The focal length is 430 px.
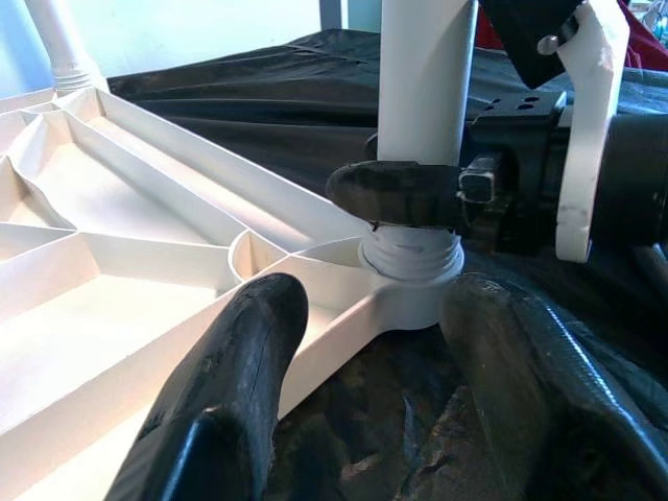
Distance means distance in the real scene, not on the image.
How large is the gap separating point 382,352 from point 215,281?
9.3cm

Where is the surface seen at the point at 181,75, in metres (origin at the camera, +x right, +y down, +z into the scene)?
(-0.205, -0.221, 0.550)

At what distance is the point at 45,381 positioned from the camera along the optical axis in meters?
0.187

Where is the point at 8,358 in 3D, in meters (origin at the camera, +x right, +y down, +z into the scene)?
(-0.156, 0.053, 0.200)

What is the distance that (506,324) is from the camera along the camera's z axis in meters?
0.073

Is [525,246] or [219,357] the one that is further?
[525,246]

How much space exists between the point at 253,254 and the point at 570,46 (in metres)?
0.163

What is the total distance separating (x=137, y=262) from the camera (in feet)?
0.753

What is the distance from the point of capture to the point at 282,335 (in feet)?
0.275

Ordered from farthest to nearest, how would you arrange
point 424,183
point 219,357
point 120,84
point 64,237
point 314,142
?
point 120,84
point 314,142
point 64,237
point 424,183
point 219,357

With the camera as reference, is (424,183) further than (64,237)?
No

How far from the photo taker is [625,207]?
13.7 cm

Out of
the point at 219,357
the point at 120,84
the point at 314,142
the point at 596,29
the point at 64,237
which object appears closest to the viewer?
the point at 219,357

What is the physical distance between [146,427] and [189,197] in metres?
0.226

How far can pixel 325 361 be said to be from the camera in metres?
0.174

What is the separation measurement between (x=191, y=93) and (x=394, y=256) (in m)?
0.403

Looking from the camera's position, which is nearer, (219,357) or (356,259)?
(219,357)

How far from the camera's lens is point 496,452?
0.078 meters

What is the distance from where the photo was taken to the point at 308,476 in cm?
15.8

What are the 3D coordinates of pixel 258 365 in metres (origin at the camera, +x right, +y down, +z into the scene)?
(-0.013, 0.019, 0.069)

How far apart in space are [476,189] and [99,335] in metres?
0.187

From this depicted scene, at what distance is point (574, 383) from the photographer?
6.0cm
